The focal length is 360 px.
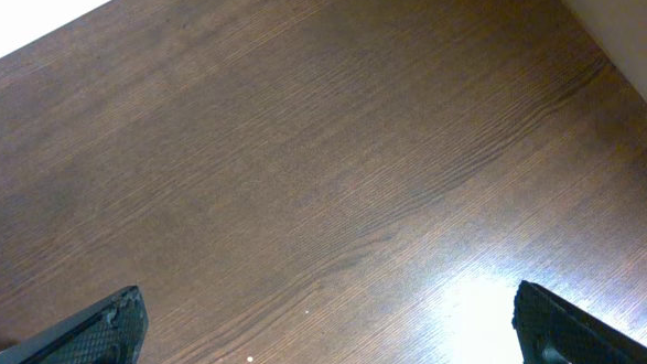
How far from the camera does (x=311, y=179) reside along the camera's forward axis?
15.97 inches

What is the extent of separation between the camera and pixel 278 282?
38.3 centimetres

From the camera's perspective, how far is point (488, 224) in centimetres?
41.3

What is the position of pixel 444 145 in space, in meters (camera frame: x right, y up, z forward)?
(0.144, 0.044, 0.426)

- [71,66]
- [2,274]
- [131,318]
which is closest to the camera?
[131,318]

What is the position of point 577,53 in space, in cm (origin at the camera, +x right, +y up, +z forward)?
(33.0, 16.7, 46.4)

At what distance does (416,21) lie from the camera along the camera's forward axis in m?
0.452

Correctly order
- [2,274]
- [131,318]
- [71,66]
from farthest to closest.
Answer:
1. [71,66]
2. [2,274]
3. [131,318]

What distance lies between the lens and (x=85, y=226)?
377 millimetres

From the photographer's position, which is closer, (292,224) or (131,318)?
(131,318)

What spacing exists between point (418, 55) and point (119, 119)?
0.363 meters

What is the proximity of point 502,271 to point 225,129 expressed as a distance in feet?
1.155

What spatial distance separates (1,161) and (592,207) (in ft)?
2.217

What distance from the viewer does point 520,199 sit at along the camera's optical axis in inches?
16.61

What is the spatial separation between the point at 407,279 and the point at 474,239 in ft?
0.297

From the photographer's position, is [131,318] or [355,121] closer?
[131,318]

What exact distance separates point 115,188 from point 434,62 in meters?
0.403

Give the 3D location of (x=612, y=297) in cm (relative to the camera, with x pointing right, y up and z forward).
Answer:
(32.8, -13.1, 41.0)

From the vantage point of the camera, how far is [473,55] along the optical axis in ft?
1.477

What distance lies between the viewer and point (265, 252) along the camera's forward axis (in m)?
0.388

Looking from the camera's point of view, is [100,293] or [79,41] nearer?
[100,293]

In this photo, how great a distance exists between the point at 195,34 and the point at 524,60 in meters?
0.413

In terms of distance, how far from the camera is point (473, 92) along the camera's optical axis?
442mm
